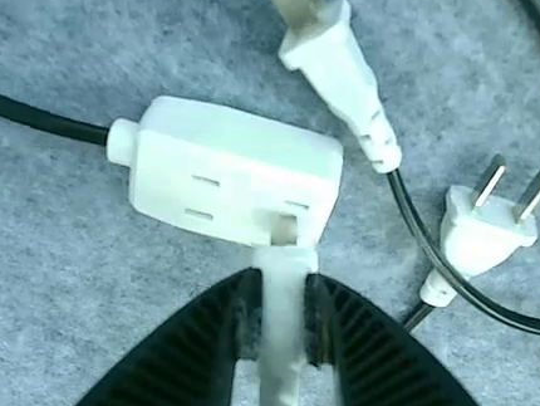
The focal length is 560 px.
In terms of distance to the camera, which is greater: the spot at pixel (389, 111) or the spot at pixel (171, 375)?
the spot at pixel (389, 111)
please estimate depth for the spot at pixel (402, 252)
0.165 m
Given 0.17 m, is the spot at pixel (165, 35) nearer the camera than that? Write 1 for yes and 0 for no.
1
